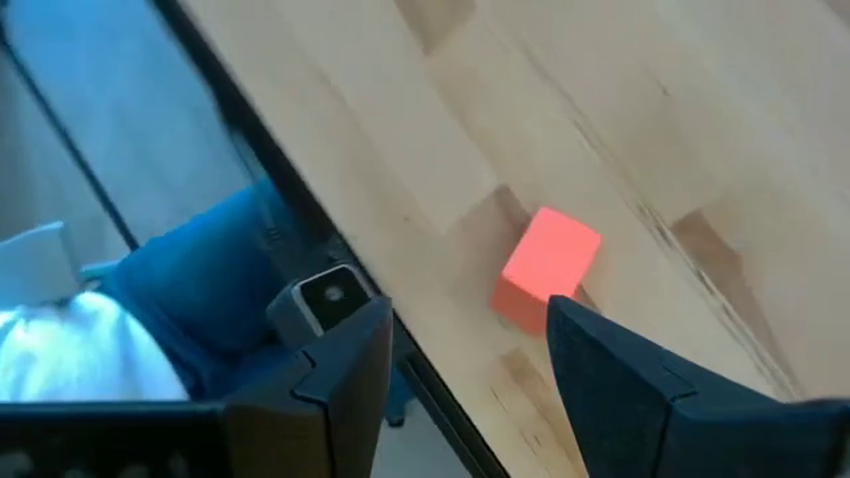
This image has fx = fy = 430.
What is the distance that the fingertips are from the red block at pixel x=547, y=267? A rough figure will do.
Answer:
approximately 82 millimeters
